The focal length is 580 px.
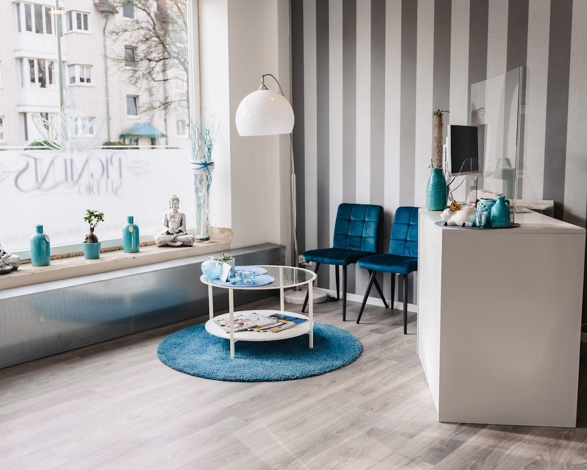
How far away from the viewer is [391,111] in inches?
177

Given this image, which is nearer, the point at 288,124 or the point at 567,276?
the point at 567,276

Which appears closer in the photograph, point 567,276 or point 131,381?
point 567,276

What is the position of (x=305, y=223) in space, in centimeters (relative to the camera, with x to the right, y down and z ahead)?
(11, -11, 513)

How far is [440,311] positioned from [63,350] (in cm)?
239

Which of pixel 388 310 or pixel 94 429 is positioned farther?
pixel 388 310

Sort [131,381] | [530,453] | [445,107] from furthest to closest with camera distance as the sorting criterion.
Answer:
[445,107] > [131,381] > [530,453]

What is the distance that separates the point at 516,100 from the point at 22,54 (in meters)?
3.16

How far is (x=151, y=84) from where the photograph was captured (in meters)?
4.69

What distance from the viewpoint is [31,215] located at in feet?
13.1

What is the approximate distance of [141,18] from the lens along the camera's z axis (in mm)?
4574

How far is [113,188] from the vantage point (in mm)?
4484

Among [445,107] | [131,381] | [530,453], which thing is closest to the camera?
[530,453]

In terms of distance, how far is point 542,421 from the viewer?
2656mm

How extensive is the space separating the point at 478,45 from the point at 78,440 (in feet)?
11.4

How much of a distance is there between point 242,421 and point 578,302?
1.61 metres

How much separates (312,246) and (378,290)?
839 millimetres

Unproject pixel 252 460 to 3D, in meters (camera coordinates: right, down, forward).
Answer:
(-0.17, 0.92, 2.37)

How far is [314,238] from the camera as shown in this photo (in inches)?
201

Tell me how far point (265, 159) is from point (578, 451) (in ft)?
11.4

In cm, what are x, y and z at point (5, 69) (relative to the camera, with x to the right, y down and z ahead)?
(-190, -109, 381)

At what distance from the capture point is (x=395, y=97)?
4473 millimetres

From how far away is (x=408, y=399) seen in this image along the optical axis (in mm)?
2941
